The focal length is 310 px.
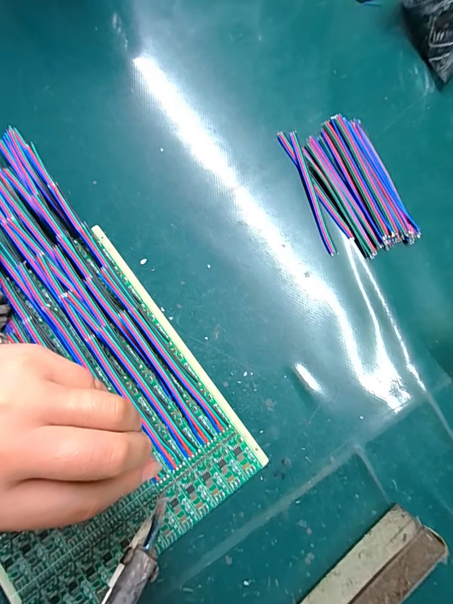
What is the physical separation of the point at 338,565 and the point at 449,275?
0.199 meters

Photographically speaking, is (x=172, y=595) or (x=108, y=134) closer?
(x=172, y=595)

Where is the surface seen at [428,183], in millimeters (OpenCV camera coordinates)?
(152, -89, 232)

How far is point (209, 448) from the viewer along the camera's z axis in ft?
0.631

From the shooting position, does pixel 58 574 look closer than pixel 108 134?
Yes

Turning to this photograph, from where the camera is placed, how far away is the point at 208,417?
0.196 meters

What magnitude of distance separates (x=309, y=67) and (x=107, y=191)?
18.8 centimetres

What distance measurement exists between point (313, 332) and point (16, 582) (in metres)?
0.232

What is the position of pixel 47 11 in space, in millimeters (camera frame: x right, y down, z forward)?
(-153, -248, 264)

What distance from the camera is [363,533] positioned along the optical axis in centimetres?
18.8

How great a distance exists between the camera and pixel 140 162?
0.761ft

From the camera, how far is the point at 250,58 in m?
0.247

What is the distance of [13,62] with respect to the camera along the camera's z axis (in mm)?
249

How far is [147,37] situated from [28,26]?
0.105 m

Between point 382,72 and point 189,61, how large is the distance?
0.154 m

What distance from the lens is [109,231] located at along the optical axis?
222 mm

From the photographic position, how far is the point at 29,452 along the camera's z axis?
122 mm

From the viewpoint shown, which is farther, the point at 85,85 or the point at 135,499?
the point at 85,85

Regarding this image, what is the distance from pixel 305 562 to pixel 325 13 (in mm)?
404

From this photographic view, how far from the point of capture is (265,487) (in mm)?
193

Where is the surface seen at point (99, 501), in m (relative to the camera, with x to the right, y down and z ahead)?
(-0.059, 0.092, 0.143)
